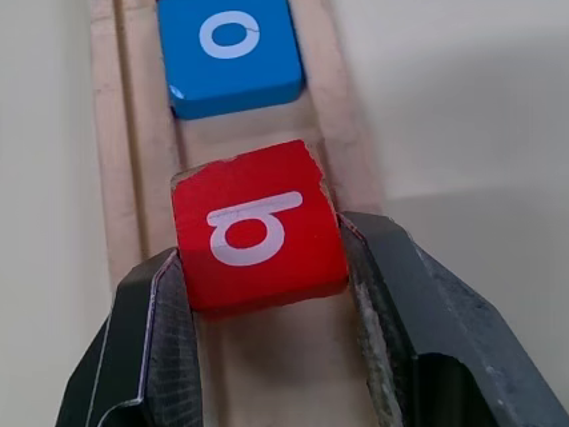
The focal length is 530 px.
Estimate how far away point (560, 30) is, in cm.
13.0
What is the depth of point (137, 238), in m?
0.116
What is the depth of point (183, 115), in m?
0.125
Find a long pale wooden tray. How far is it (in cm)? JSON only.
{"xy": [288, 407], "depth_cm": 10.4}
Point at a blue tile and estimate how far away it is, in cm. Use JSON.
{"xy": [228, 38], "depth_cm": 12.5}
